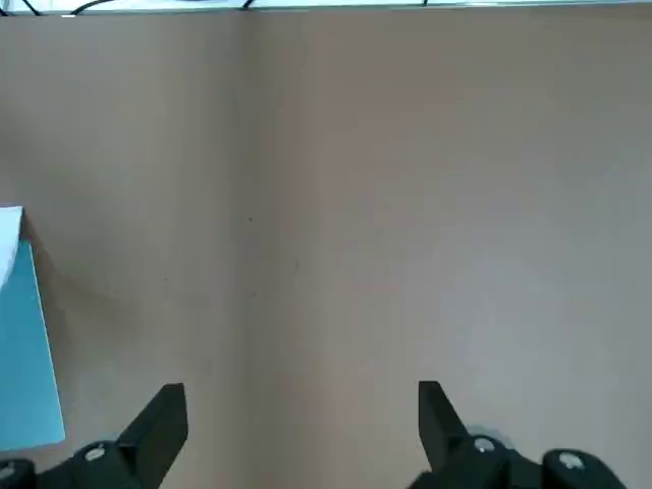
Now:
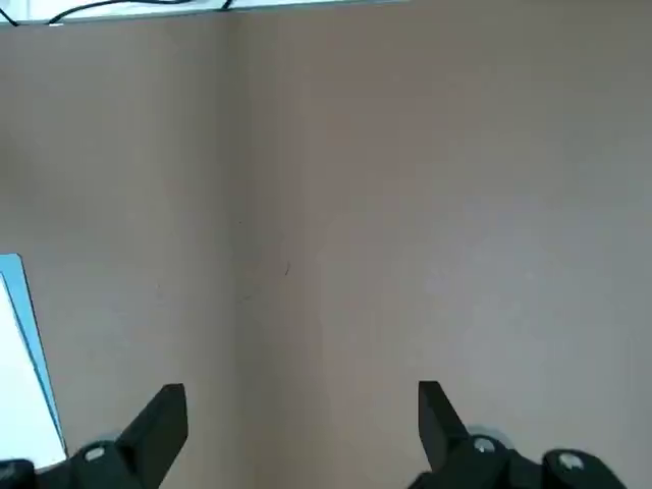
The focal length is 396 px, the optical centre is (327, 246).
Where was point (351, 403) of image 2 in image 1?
[352, 403]
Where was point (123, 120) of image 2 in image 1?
[138, 113]
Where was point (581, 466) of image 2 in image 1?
on the gripper
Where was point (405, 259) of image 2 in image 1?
[411, 261]
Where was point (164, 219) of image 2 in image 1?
[174, 212]
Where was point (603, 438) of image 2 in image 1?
[600, 447]
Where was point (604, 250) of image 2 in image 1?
[607, 260]
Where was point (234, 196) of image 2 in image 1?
[245, 192]
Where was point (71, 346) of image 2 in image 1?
[77, 335]
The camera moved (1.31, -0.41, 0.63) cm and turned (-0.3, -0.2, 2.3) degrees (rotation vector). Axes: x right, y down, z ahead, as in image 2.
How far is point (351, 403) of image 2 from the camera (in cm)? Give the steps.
Same point in image 1: (352, 403)
Lens distortion: small
Without the rotation = (352, 403) rotated by (0.3, 0.2, -2.3) degrees = (360, 399)
Parallax in x = 360 - 351 = 9 px, too small to triangulate
Estimated depth ~ 59.9 cm
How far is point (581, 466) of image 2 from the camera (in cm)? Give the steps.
Same point in image 1: it moves with the camera, so can't triangulate
Estimated depth ~ 8.6 cm
